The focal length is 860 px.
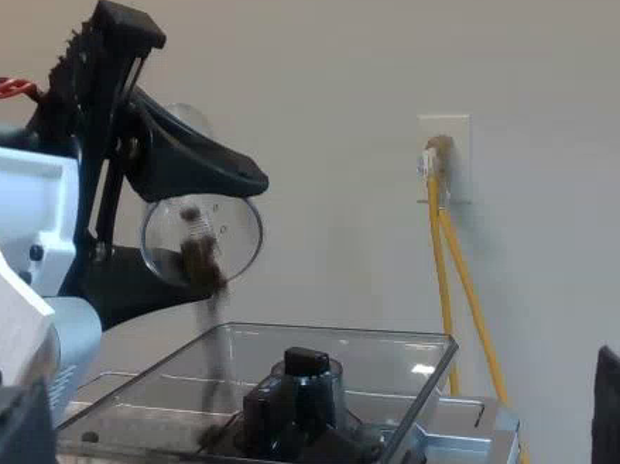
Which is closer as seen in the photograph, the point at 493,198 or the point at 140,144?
the point at 140,144

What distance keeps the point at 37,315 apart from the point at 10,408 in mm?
165

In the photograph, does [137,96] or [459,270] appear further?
[459,270]

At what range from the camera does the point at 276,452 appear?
15.27 inches

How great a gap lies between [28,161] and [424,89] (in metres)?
0.92

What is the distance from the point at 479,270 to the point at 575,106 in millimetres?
256

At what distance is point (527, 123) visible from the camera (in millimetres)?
1137

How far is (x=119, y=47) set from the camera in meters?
0.30

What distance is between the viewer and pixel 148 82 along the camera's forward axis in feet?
4.34

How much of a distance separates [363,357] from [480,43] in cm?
76.3

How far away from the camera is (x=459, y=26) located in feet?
3.72

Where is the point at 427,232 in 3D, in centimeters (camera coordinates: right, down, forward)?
(16.5, 0.0, 121.4)

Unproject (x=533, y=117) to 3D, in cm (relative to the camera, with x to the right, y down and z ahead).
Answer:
(29.2, -15.0, 113.4)

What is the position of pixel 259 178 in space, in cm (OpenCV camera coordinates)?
(-2.2, -2.4, 38.0)

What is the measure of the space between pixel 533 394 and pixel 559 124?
0.38 meters

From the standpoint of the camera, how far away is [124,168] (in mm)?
329

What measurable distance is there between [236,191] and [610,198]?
0.87 meters

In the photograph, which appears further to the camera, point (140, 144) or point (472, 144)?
point (472, 144)

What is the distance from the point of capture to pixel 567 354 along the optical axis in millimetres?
1189

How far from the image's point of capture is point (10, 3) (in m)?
1.38

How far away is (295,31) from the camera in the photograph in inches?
47.90
